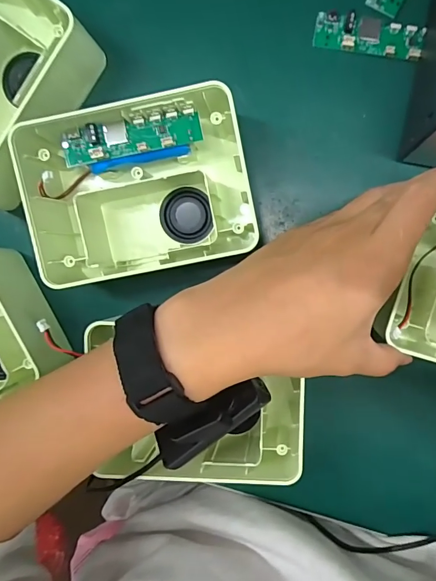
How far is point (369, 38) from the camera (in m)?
0.271
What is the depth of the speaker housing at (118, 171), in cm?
26.8
